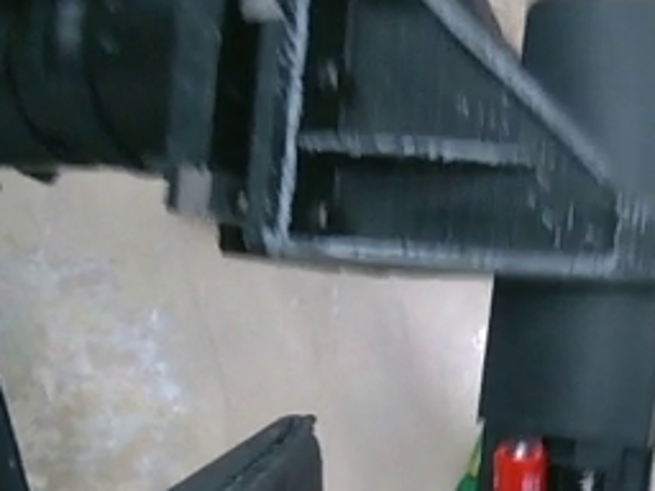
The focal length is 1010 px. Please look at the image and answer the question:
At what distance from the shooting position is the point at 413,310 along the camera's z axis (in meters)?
0.491

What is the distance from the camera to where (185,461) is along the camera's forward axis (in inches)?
18.79

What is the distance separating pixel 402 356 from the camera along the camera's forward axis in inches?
18.90

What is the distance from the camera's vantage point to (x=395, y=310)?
1.618 feet

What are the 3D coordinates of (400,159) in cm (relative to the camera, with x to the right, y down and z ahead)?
(1.5, -1.8, 21.4)

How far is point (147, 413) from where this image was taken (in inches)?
19.43

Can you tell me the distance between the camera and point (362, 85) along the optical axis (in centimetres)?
22.1

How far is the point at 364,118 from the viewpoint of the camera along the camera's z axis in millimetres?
220

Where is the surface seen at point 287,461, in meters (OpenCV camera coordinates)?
(-0.005, 0.028, 0.132)

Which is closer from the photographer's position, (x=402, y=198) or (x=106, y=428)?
(x=402, y=198)

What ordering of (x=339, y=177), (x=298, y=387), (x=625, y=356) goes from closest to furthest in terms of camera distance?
(x=625, y=356)
(x=339, y=177)
(x=298, y=387)

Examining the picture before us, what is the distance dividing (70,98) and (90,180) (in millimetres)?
322

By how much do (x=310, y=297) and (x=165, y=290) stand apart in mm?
74

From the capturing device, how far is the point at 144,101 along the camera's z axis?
9.61 inches

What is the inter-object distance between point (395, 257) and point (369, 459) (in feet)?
0.889

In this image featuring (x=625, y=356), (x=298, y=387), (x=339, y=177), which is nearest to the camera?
(x=625, y=356)

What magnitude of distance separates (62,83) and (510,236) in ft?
0.373

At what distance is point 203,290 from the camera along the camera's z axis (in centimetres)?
52.1

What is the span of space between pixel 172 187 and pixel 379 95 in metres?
0.047

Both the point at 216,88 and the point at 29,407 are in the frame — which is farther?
the point at 29,407

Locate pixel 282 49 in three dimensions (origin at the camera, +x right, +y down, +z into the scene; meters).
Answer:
(-0.008, -0.039, 0.214)

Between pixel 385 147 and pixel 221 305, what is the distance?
0.316 metres

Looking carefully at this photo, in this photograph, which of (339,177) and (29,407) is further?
(29,407)
